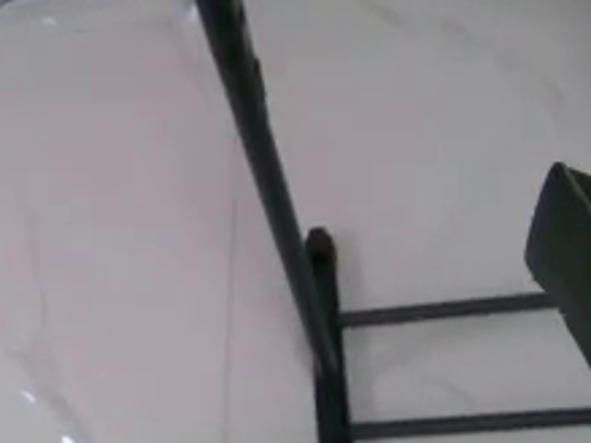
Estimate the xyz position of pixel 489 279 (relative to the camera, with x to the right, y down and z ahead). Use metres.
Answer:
(0.223, 0.069, 1.107)

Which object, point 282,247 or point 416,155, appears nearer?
point 282,247

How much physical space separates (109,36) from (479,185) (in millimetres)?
640

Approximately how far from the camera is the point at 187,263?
117.3cm

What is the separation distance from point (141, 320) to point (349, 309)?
0.263 meters

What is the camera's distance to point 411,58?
1321mm

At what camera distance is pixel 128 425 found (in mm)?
1053

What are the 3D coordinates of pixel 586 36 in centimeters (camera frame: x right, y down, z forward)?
(38.7, -25.2, 129.3)

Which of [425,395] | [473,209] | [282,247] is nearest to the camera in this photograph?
[282,247]

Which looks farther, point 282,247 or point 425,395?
point 425,395

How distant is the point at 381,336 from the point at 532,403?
0.177m

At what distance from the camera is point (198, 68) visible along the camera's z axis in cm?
136.3

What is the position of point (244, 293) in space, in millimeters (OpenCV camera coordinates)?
(-69, 92, 1139)

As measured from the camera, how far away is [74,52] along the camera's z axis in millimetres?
1421

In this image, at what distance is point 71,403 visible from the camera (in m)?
1.077

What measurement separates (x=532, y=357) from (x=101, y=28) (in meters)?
0.847

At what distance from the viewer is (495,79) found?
1277 millimetres

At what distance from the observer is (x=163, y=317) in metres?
1.131

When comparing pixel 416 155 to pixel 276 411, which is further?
pixel 416 155

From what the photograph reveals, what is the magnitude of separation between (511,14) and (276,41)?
1.099 feet

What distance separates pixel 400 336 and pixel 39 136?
63.7 centimetres

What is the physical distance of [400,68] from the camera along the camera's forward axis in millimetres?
1311

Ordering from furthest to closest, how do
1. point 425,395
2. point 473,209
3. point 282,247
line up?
1. point 473,209
2. point 425,395
3. point 282,247
